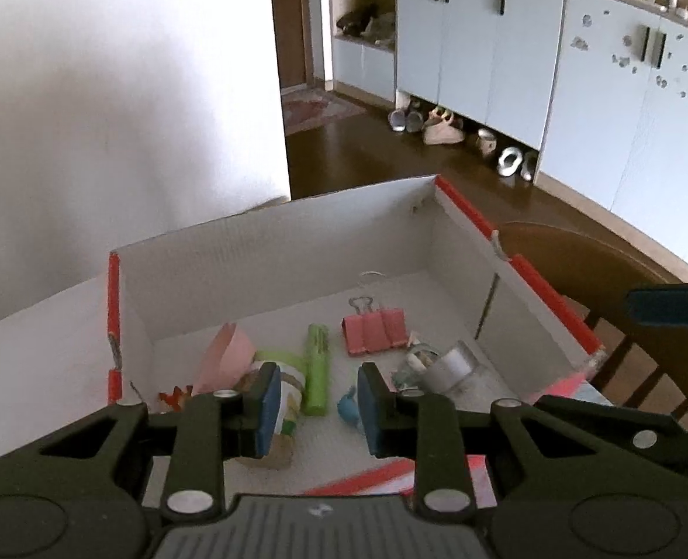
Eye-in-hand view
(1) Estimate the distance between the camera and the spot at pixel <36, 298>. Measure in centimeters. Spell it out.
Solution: Ninety-seven centimetres
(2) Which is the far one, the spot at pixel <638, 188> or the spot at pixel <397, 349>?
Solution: The spot at pixel <638, 188>
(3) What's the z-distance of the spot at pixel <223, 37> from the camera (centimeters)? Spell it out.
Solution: Ninety-two centimetres
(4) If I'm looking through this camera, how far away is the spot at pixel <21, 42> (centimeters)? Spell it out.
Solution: Sixty-two centimetres
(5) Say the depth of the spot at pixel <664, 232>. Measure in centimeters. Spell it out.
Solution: One hundred forty-one centimetres
